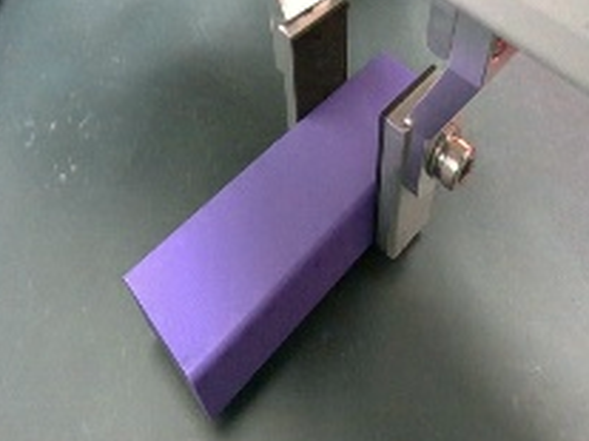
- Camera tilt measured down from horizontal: 47°
